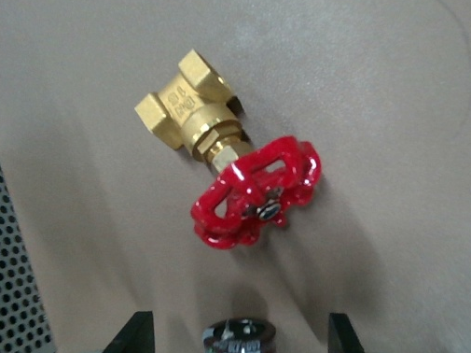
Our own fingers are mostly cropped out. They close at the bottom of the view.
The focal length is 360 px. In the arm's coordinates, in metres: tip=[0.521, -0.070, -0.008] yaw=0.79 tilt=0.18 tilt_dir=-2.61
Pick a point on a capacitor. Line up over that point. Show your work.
Capacitor: at (240, 348)
Where the gripper would land: (240, 337)
Gap right in the picture ≈ 0.006 m
Gap up in the picture ≈ 0.008 m, ignoring height (the point only appears below the landing spot because of the viewpoint)
Picture right, in the arm's axes = (cos(yaw), sin(yaw)) = (cos(0.79), sin(0.79)) = (0.704, 0.710)
Picture up, in the arm's axes = (-sin(yaw), cos(yaw)) = (-0.710, 0.704)
Move = gap right × picture right + gap up × picture up = 0.006 × (0.704, 0.710) + 0.008 × (-0.710, 0.704) = (-0.001, 0.010) m
Goal = tip + move = (0.521, -0.070) + (-0.001, 0.010) = (0.520, -0.060) m
Length of the move = √((-0.001)² + 0.010²) = 0.010 m
Lined up before the move (within 0.02 m)? 0.010 < 0.02, so yes
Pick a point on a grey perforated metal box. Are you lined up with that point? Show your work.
Grey perforated metal box: at (6, 331)
Where the gripper would land: (240, 337)
Gap right in the picture ≈ -0.104 m
Gap up in the picture ≈ 0.005 m
Picture right, in the arm's axes = (cos(yaw), sin(yaw)) = (cos(0.79), sin(0.79)) = (0.704, 0.710)
Picture up, in the arm's axes = (-sin(yaw), cos(yaw)) = (-0.710, 0.704)
Move = gap right × picture right + gap up × picture up = -0.104 × (0.704, 0.710) + 0.005 × (-0.710, 0.704) = (-0.077, -0.070) m
Goal = tip + move = (0.521, -0.070) + (-0.077, -0.070) = (0.444, -0.140) m
Length of the move = √((-0.077)² + (-0.070)²) = 0.104 m
Lined up (within 0.02 m)? 0.104 ≥ 0.02, so no
